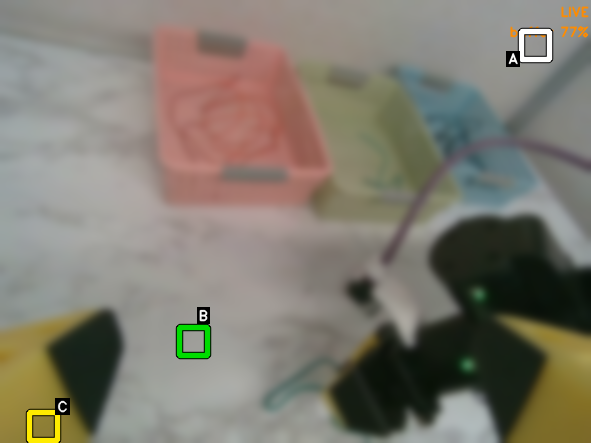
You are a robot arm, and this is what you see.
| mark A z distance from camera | 30.1 inches |
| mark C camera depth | 2.8 inches |
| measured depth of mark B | 14.3 inches |
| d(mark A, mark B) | 35.1 inches |
